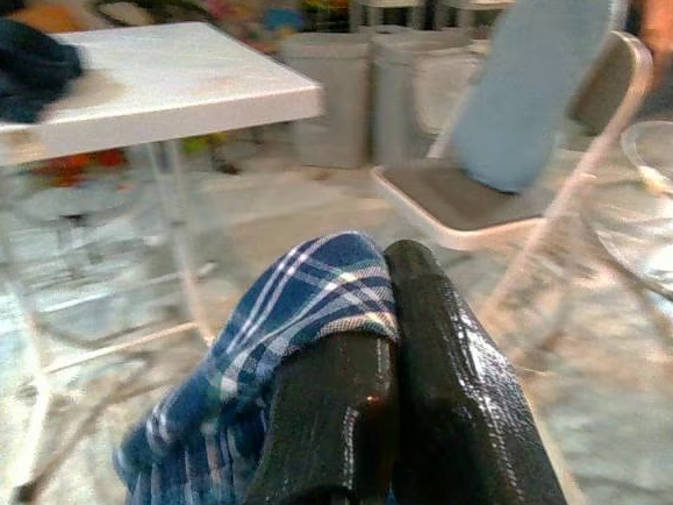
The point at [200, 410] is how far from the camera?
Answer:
9.6 cm
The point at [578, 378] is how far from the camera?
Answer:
112.6 cm
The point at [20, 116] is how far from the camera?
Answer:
54.3 cm
